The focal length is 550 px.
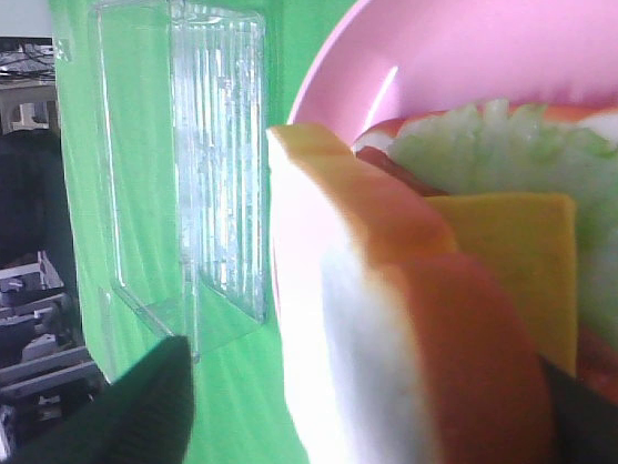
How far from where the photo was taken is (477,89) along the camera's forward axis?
0.171 metres

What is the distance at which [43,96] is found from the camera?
7.603ft

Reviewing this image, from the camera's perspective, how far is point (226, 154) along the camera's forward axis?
1.023 feet

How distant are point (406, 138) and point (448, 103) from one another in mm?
22

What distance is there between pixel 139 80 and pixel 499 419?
338 mm

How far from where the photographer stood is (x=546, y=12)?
0.150 m

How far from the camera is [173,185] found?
383mm

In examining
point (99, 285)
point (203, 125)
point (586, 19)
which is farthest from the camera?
point (99, 285)

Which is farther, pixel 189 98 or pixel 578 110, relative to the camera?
pixel 189 98

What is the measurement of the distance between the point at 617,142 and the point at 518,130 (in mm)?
23

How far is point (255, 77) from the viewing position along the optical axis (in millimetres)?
278

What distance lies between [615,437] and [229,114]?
0.851 ft

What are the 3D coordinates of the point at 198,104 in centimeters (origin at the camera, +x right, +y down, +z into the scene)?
(-6.6, -7.6, 33.2)

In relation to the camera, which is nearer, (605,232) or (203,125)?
(605,232)

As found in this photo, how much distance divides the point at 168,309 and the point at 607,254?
0.896 feet

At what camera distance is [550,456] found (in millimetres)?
86

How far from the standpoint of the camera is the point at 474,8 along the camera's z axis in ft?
0.535

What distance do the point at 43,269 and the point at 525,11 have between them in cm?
308.9

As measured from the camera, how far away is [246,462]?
35.9 centimetres

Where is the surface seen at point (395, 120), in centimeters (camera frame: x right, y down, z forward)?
(2.9, -3.8, 18.7)

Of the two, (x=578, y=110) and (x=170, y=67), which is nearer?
(x=578, y=110)

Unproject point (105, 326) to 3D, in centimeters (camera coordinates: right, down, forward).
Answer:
(-21.3, 10.0, 59.2)

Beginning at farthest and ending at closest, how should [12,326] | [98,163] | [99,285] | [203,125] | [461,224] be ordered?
[12,326]
[99,285]
[98,163]
[203,125]
[461,224]
